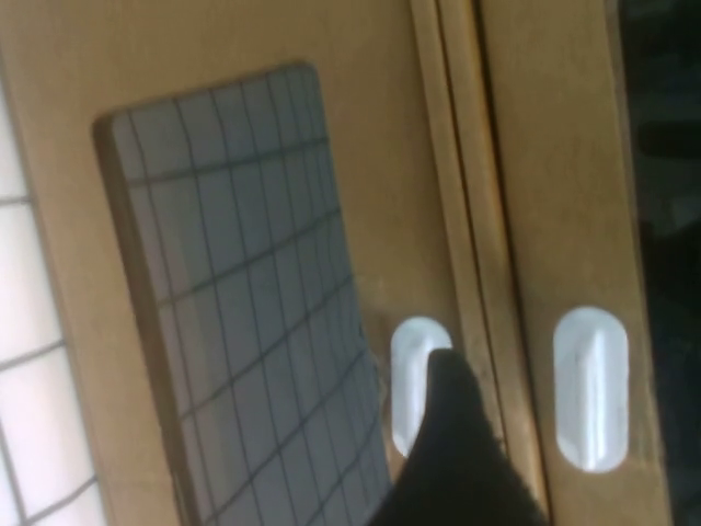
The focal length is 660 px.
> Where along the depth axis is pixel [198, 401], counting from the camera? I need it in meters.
About 0.217 meters
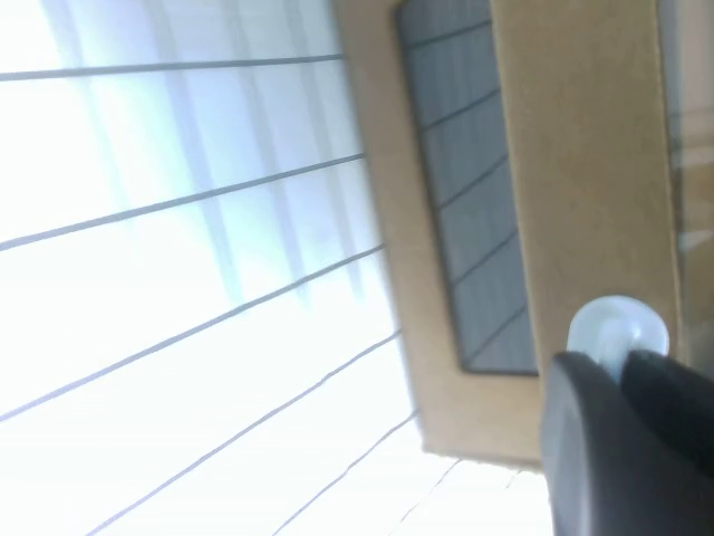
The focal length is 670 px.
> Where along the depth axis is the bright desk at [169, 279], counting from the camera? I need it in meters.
About 0.254 meters
